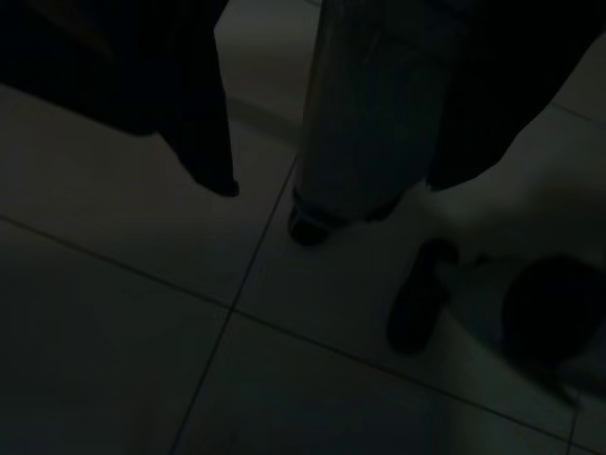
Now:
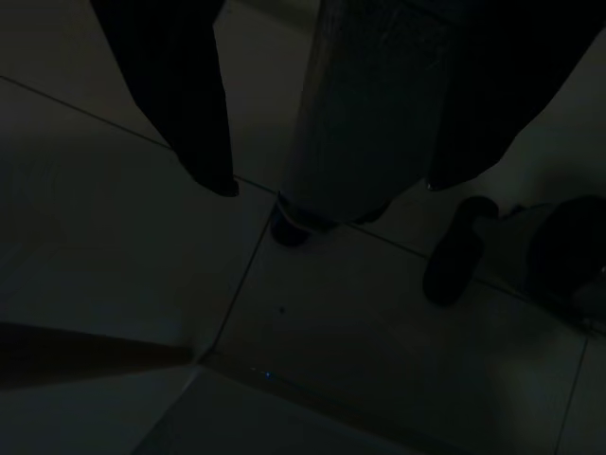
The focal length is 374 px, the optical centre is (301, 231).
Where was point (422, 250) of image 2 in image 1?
[395, 369]
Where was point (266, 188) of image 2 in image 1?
[224, 311]
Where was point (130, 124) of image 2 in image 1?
[71, 250]
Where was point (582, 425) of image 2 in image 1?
out of view
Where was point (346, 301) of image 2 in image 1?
[315, 433]
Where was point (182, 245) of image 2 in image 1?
[132, 382]
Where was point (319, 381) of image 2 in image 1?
out of view
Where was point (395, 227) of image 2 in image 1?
[365, 346]
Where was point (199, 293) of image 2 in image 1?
[152, 437]
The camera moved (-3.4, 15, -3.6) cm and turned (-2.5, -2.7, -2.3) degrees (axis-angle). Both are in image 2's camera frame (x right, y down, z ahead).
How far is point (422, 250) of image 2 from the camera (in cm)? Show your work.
Match in image 1: (395, 369)
Lens distortion: small
Without the rotation = (395, 369) rotated by (2.5, 2.7, 2.3) degrees = (407, 356)
Parallax in y = 356 − 250 = 106 px
Pixels from centre = 356 − 231 = 125 px
Depth = (focal length × move down − pixels from centre × move ahead) / parallax = (374 × 15 − 125 × (-3.6)) / 106 = (5610 − (-450)) / 106 = 6060 / 106 = 57.2 cm
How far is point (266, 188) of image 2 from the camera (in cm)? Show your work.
Match in image 1: (224, 311)
Lens distortion: small
Without the rotation = (224, 311) rotated by (2.5, 2.7, 2.3) degrees = (240, 291)
Parallax in y = 291 − 188 = 103 px
Pixels from centre = 291 − 231 = 60 px
Depth = (focal length × move down − pixels from centre × move ahead) / parallax = (374 × 15 − 60 × (-3.6)) / 103 = (5610 − (-216)) / 103 = 5826 / 103 = 56.6 cm
